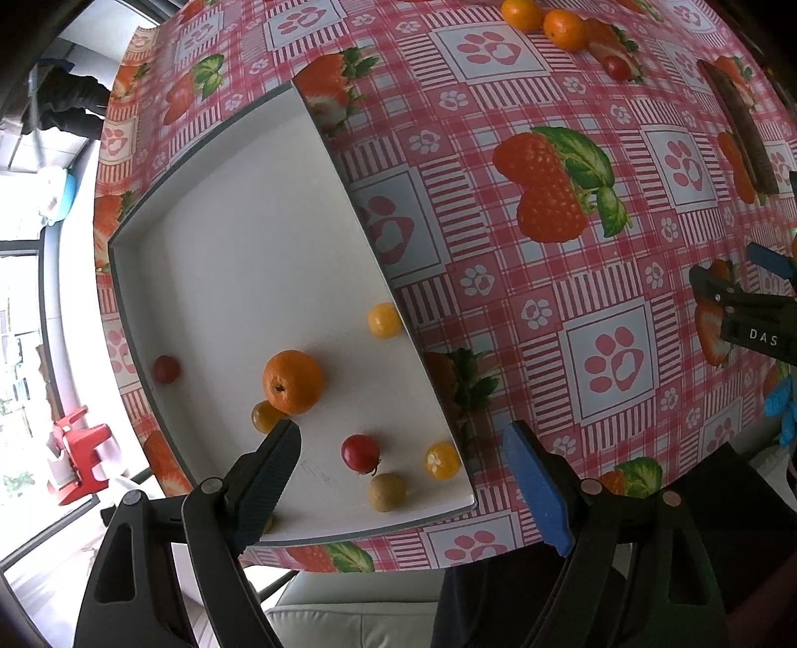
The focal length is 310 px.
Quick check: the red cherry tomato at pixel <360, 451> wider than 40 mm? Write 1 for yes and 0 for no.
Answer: 0
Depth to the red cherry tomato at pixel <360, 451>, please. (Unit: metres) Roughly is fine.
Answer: around 0.18 m
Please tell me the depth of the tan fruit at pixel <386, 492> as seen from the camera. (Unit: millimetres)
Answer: around 182 mm
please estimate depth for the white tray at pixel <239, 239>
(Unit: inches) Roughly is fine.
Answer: around 8 in
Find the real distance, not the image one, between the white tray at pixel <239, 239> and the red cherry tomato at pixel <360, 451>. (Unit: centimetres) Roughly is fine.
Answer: around 17 cm
